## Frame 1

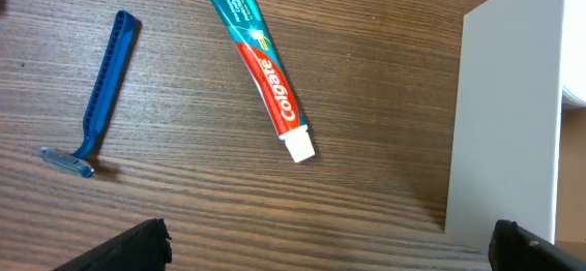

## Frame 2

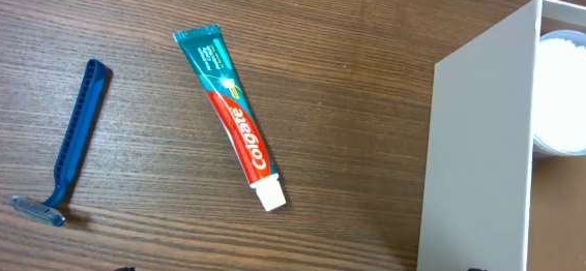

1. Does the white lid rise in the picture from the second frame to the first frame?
yes
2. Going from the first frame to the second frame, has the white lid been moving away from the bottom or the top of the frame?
the top
